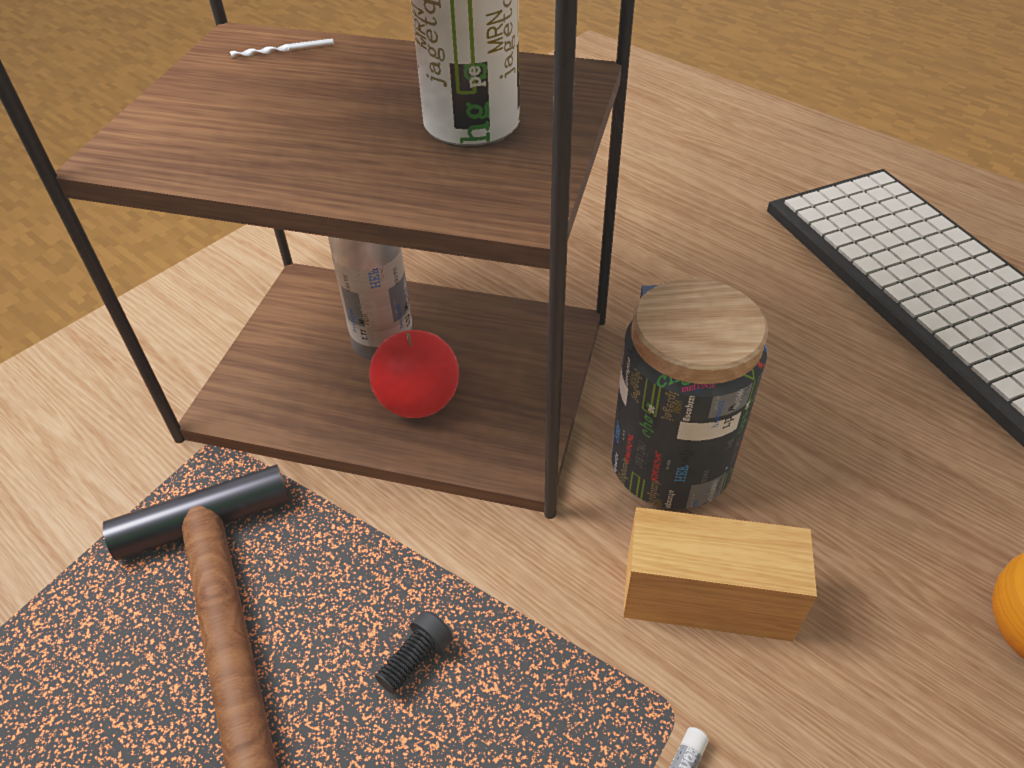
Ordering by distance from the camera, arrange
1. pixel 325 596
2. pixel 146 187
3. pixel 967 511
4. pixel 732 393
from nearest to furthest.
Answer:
pixel 146 187, pixel 732 393, pixel 325 596, pixel 967 511

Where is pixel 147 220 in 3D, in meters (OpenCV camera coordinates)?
(-0.980, -0.440, 2.211)

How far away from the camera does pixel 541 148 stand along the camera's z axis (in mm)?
441

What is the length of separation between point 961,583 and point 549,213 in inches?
13.55

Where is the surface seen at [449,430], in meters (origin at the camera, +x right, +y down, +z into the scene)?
(-0.044, 0.033, 0.576)

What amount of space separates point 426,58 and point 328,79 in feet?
0.368

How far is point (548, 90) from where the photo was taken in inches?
19.01

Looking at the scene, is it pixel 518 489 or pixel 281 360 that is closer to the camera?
pixel 518 489

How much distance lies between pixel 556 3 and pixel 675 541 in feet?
0.955

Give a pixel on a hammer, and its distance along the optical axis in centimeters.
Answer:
(214, 596), 47.7 centimeters

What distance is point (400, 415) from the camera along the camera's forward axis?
0.567 meters

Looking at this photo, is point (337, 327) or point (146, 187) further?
point (337, 327)

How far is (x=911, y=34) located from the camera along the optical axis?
2878mm

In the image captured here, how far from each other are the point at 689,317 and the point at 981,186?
49.2 cm

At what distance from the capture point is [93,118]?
2.579m

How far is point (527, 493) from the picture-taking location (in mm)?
539

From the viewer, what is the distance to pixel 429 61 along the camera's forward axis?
0.409m

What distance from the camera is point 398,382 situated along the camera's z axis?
544mm
